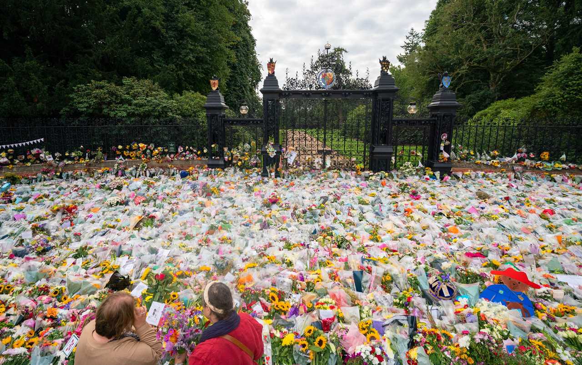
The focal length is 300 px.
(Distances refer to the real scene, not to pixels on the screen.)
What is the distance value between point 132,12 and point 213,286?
16.7 meters

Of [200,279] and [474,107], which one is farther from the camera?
[474,107]

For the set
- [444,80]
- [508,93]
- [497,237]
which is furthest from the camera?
[508,93]

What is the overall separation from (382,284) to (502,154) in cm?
978

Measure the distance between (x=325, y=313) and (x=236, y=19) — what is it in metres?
24.6

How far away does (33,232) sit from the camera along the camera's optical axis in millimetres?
4957

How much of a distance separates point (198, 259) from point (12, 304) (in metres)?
1.86

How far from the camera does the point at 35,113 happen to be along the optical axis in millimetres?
11070

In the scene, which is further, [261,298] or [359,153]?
[359,153]

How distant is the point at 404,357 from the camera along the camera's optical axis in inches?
98.0

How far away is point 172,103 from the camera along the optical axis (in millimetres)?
11773

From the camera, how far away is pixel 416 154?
976cm

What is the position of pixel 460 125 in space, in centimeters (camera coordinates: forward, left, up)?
(955, -541, 182)

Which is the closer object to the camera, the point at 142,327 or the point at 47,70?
the point at 142,327

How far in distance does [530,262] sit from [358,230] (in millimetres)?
2240

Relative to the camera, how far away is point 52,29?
39.1 ft

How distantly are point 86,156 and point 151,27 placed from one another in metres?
9.08

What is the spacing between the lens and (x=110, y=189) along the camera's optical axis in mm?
7762

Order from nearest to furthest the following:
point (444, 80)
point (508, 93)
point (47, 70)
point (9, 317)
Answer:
point (9, 317)
point (444, 80)
point (47, 70)
point (508, 93)

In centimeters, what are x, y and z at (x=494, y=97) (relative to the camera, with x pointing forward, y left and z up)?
(2072, -1402, 590)

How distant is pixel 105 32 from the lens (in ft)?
44.5

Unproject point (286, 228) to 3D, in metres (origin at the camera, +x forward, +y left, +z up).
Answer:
(5.21, 0.07, -0.80)

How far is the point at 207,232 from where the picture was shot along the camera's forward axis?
16.3 feet
